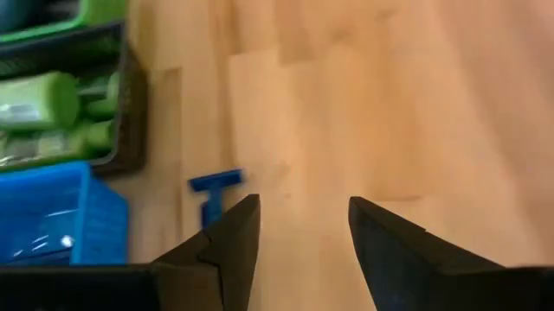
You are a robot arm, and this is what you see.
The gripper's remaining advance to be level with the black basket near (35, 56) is 13.4 centimeters.
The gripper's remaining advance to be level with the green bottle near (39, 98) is 9.5 centimeters.
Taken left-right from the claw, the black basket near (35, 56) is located 20.1 centimeters to the left.
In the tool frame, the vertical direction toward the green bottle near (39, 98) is up.
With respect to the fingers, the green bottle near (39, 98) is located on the left.
